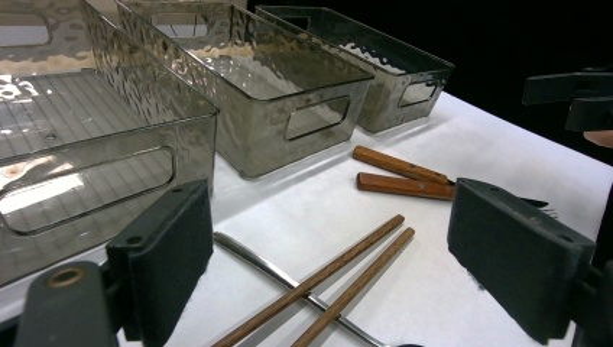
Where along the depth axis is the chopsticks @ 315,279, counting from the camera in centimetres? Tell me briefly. 19.4 cm or so.
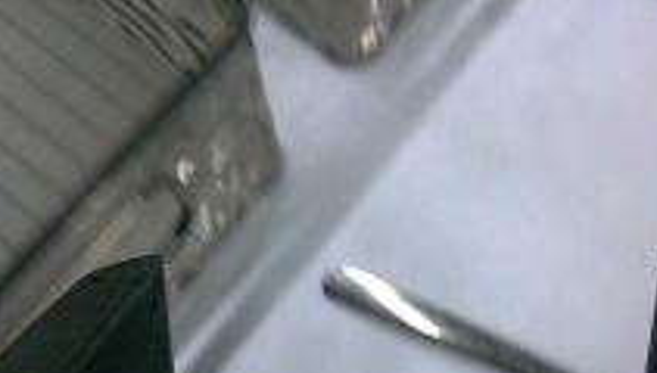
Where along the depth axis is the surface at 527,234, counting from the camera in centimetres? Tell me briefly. 18.8 cm or so.
